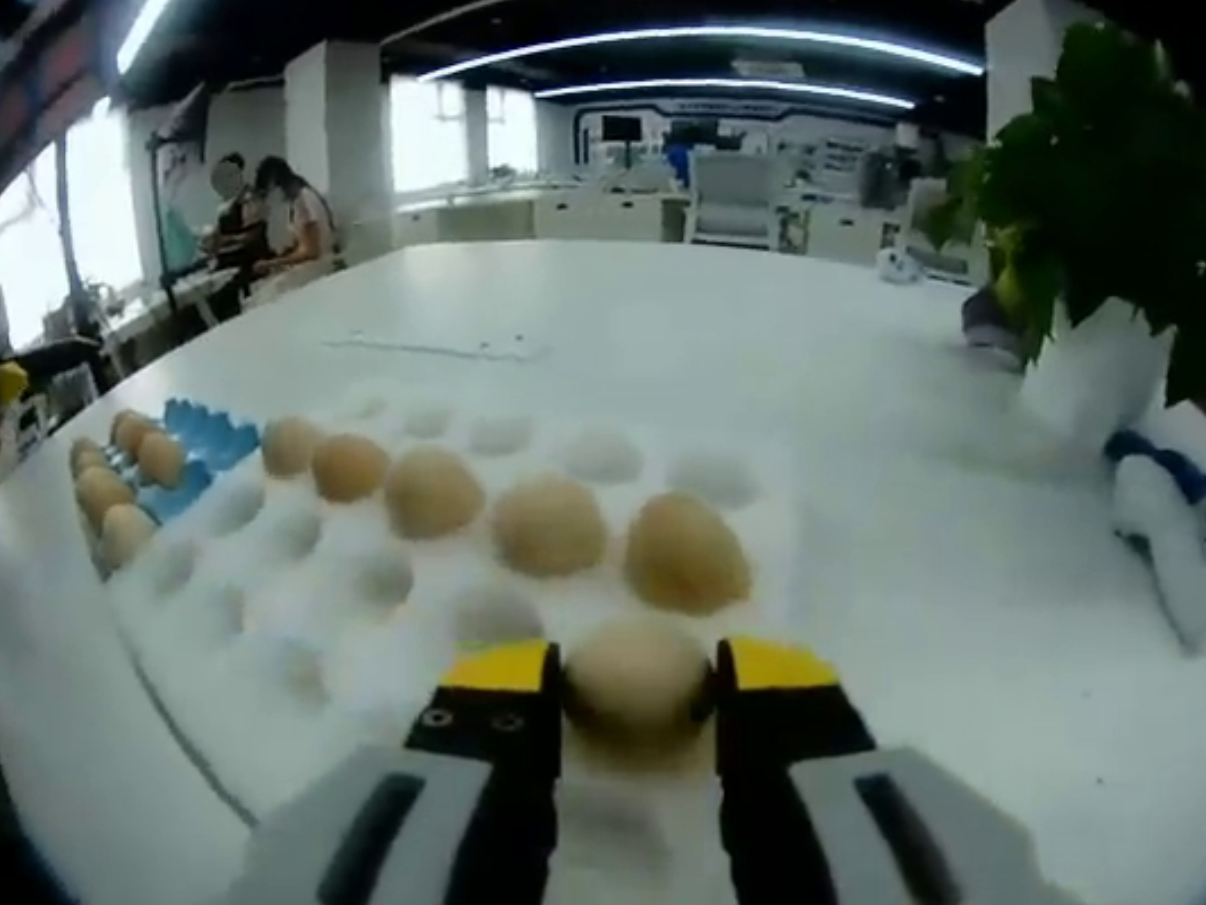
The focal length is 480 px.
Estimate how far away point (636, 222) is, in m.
2.37
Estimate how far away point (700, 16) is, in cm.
339.2
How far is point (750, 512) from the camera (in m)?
0.18
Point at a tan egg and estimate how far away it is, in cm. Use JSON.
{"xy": [686, 564], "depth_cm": 13.8}
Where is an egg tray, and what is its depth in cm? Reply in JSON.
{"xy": [295, 632], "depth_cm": 11.8}
